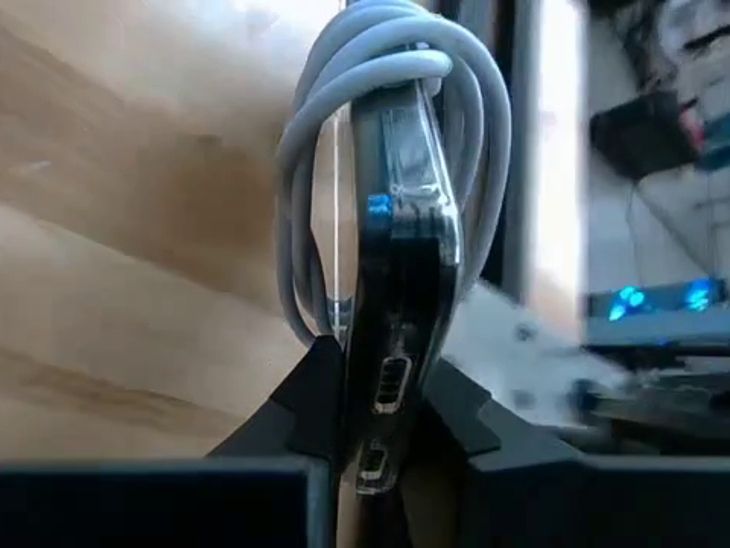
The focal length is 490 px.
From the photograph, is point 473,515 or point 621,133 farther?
point 621,133

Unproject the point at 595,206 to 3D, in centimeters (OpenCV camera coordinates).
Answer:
(123.0, -36.5, 276.6)

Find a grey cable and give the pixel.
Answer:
(303, 198)

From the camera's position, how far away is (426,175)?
0.063 meters

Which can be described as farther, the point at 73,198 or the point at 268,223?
the point at 268,223

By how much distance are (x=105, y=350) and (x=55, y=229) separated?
35 mm

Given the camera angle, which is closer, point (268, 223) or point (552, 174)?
point (268, 223)

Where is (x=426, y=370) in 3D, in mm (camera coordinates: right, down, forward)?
(8, 14, 71)

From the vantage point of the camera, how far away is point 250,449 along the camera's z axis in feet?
0.191

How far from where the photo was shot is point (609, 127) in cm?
292.8

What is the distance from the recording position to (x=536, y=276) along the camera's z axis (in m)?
0.274

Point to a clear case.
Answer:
[393,229]

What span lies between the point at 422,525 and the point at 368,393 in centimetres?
2.7

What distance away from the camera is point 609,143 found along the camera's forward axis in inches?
118.34

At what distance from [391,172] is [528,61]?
28.4 cm

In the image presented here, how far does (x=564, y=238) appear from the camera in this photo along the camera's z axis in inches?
12.58

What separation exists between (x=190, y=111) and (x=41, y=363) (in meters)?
0.090

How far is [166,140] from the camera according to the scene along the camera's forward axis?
149mm

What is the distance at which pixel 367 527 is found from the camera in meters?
0.165
